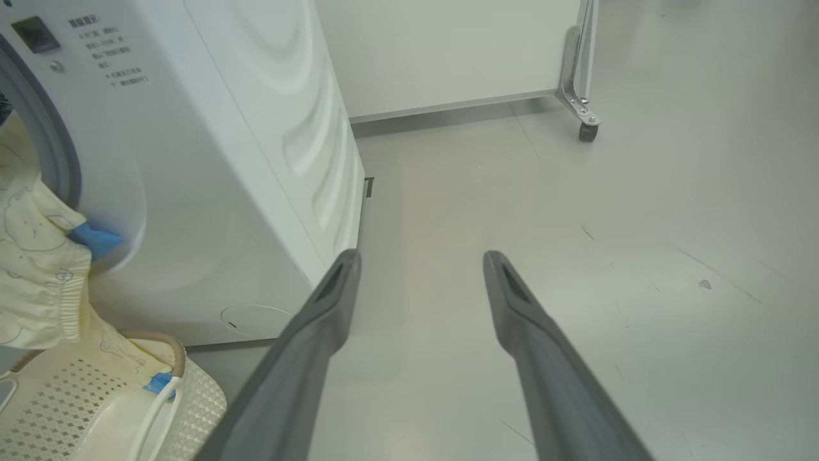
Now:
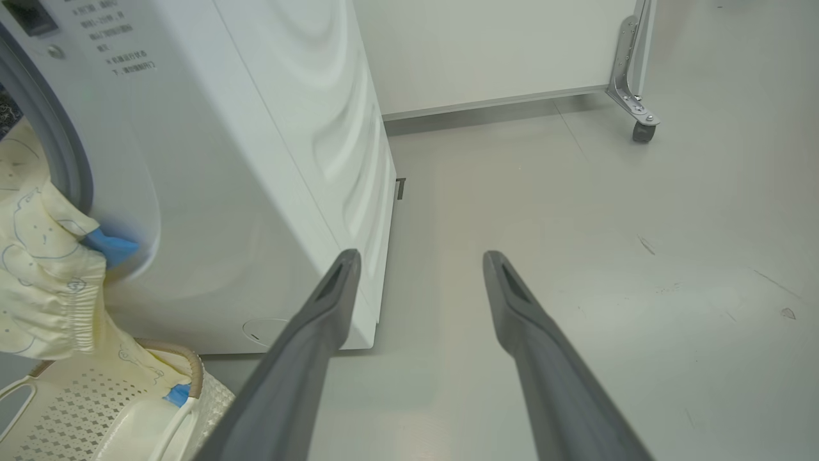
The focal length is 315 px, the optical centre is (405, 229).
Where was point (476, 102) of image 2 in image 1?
[439, 106]
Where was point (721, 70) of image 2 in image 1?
[659, 75]
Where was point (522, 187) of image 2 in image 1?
[480, 184]
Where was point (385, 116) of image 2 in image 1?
[352, 119]
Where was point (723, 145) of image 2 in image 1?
[656, 143]
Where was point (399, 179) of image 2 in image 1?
[368, 178]
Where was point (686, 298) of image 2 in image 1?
[618, 275]
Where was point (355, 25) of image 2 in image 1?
[321, 35]
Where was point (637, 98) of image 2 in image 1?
[583, 101]
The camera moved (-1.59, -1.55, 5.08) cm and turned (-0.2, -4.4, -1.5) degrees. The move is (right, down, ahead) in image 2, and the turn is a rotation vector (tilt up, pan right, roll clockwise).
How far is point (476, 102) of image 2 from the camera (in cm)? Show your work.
In image 1: (439, 106)
Lens distortion: small
Without the rotation = (439, 106) rotated by (0.2, 4.4, 1.5) degrees = (467, 105)
Shift in x = 467 - 476 = -9 px, too small to triangulate
Depth by eye ≈ 83.8 cm
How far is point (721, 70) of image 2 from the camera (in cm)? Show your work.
In image 1: (659, 75)
Lens distortion: too large to triangulate
Depth by eye ≈ 89.9 cm
